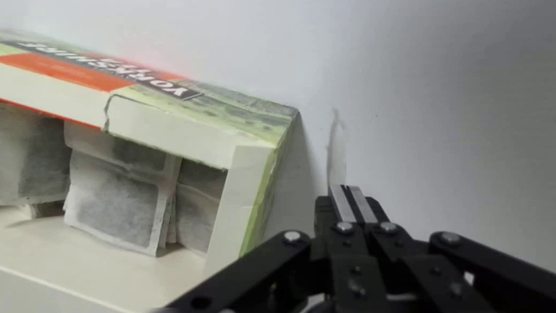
Looking through the camera, the tea bag located at (339, 153) is about 31.5 cm away.
Looking through the camera, the point at (246, 35) is about 30.0 cm away.
Looking through the camera, the point at (319, 147) is about 31.6 cm away.
